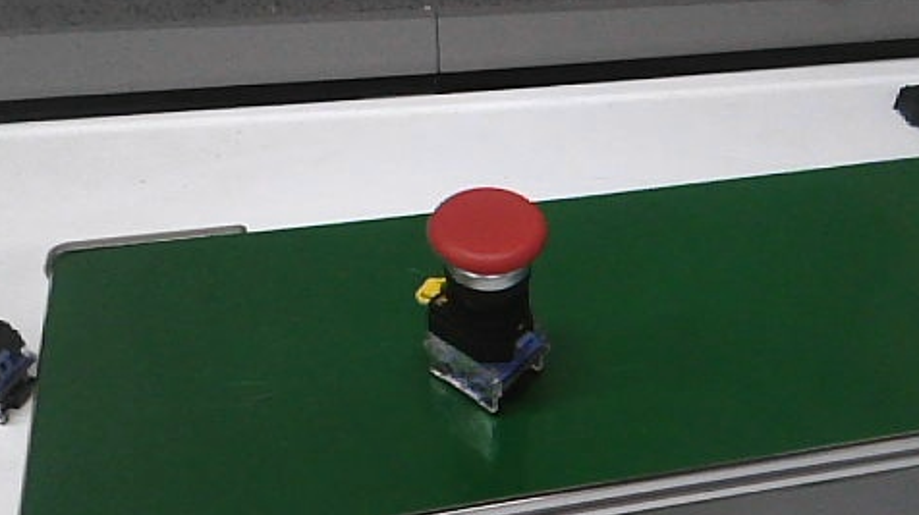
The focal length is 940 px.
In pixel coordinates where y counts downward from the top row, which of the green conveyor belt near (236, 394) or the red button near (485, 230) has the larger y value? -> the green conveyor belt
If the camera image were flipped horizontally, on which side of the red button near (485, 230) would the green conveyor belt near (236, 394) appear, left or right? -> right
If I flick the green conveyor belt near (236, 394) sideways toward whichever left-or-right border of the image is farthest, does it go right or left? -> right
